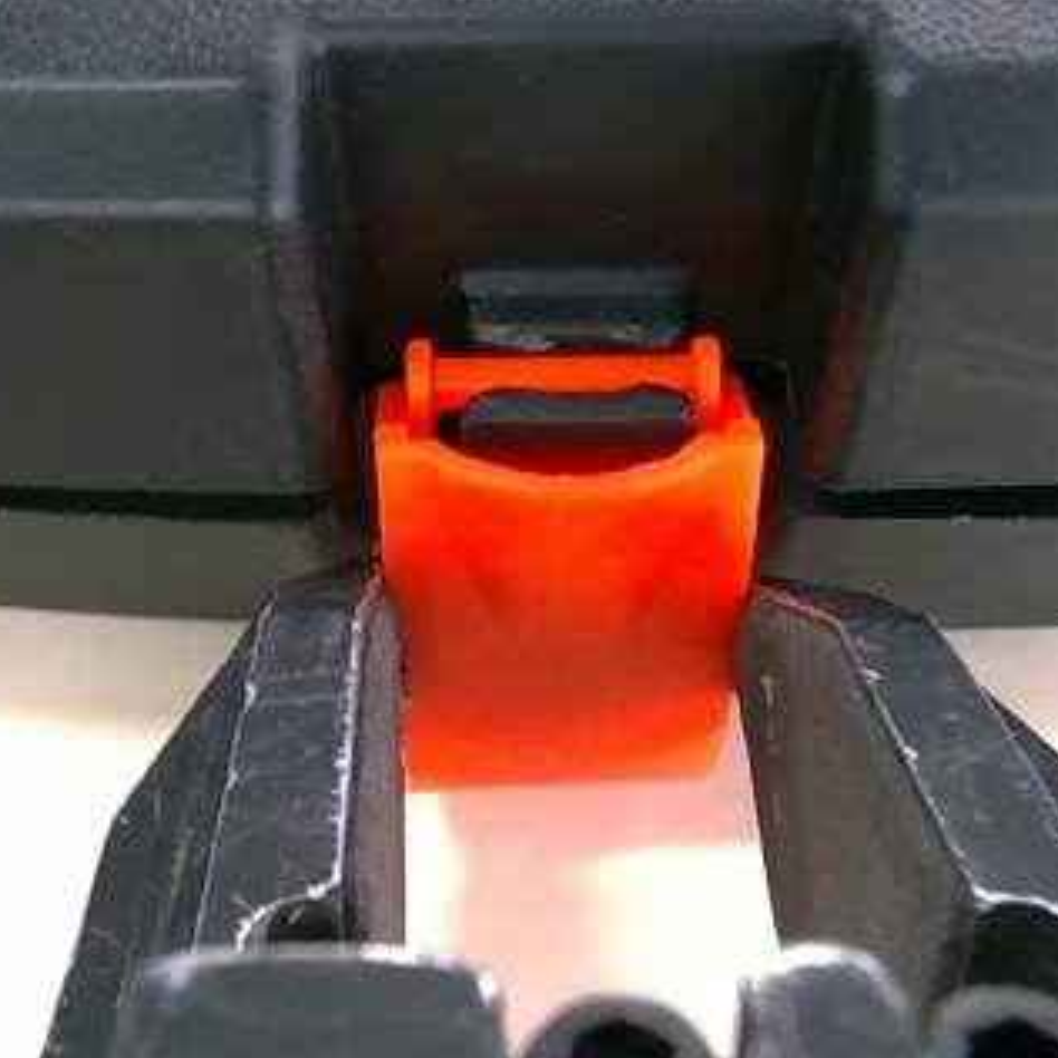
**Quick check: width of the small orange latch? Give it in centimeters.**
My estimate is 2.6 cm.

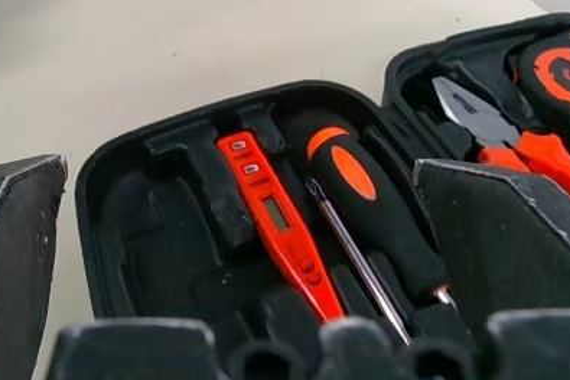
**Quick check: width of the black-and-orange screwdriver at x=362, y=188? Give it in centimeters.**
My estimate is 2.5 cm.

